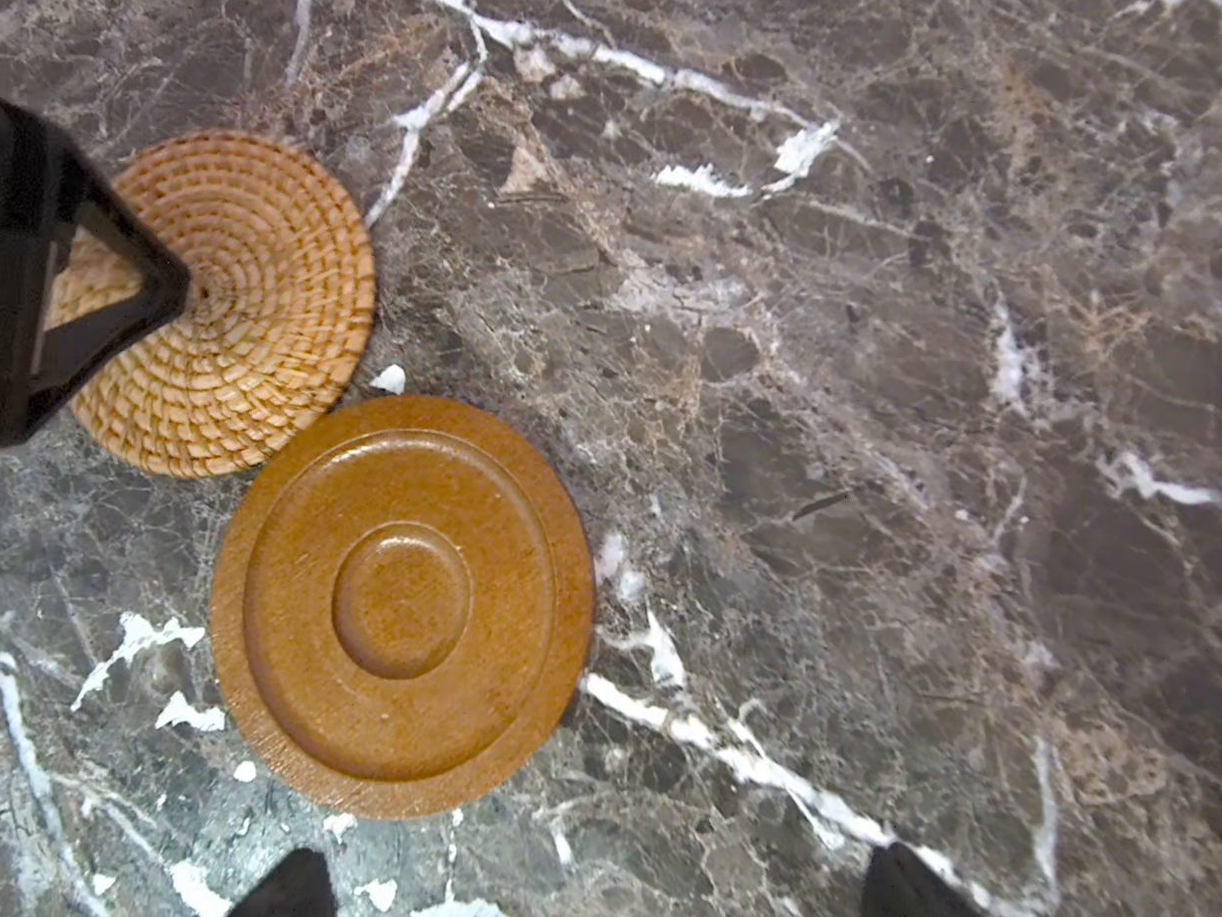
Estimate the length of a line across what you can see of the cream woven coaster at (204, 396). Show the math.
Physical span ≈ 10.5 cm
Opposite edges: (200, 475), (264, 139)
Apparent span = √((264 - 200)² + (475 - 139)²) = 342 px
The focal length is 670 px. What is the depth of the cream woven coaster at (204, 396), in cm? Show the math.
Depth = focal length · physical span / apparent span = 670 · 10.5 / 342 = 20.6 cm
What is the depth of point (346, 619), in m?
0.190
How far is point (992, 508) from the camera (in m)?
0.185
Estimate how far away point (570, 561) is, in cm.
18.2
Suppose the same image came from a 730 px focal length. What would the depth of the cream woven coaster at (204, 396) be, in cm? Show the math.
Depth = focal length · physical span / apparent span = 730 · 10.5 / 342 = 22.4 cm
